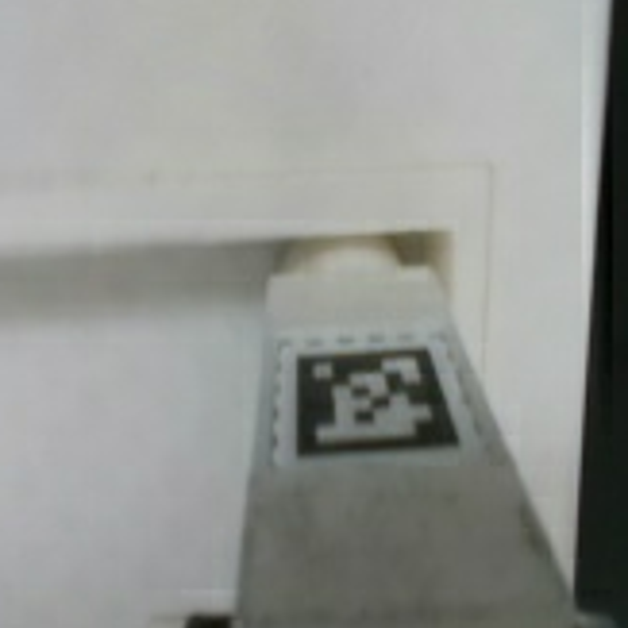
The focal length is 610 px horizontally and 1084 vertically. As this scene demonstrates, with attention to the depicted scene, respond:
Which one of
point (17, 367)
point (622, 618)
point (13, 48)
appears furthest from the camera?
point (622, 618)

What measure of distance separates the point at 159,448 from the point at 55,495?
0.025 meters

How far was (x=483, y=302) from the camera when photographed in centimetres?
11.4

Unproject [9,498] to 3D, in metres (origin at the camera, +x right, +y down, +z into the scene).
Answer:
(-0.071, 0.024, 0.145)

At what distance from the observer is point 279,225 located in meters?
0.110

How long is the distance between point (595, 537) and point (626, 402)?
22 millimetres

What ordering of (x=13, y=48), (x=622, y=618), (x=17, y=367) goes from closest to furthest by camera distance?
(x=13, y=48) < (x=17, y=367) < (x=622, y=618)

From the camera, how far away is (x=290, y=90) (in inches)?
4.20

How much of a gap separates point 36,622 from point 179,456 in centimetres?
4.3

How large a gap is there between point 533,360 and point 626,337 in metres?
0.047

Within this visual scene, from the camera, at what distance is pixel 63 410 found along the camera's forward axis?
0.466 ft

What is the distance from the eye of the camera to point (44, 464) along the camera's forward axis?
0.473 feet

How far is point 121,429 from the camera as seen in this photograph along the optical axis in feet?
0.470

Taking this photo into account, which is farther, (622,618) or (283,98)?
(622,618)

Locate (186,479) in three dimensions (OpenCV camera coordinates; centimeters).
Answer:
(-3.0, 2.2, 14.6)

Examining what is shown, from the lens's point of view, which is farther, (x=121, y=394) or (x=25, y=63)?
(x=121, y=394)

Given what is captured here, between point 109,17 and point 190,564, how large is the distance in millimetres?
77

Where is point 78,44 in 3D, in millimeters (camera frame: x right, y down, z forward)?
(-39, -25, 105)

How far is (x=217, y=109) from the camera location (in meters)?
0.107

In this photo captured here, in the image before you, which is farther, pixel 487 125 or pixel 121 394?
pixel 121 394

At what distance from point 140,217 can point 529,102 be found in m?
0.070

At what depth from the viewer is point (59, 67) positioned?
0.345ft

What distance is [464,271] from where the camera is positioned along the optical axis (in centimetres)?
11.3
